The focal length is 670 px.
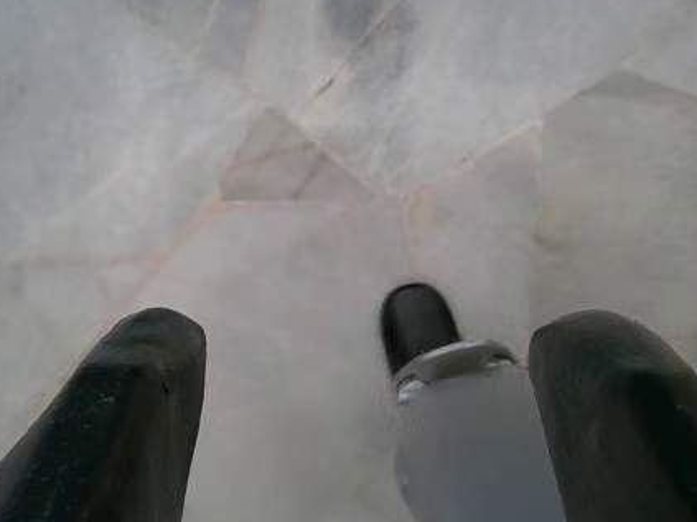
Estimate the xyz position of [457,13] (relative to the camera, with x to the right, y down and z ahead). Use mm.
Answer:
(98, -224, 625)

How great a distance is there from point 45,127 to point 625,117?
0.54 meters

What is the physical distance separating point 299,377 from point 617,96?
39.1cm

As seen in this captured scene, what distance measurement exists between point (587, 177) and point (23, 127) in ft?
1.73

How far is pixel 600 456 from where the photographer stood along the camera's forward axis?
7.8 centimetres

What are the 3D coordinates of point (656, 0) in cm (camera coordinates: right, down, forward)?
(27.8, -23.5, 62.7)

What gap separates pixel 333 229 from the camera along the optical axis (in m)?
0.63

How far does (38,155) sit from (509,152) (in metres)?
0.44

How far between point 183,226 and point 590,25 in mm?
416

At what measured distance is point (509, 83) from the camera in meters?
0.63

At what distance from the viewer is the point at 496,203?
2.052 feet

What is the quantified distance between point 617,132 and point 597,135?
0.060 feet

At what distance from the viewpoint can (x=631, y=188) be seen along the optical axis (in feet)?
2.05

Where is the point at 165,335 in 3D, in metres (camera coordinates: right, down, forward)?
(-0.023, 0.010, 0.084)

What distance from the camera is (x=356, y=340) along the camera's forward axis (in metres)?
0.63

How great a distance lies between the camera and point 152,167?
625mm

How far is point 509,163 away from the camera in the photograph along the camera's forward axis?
0.63 metres

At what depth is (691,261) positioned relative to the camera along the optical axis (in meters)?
0.63
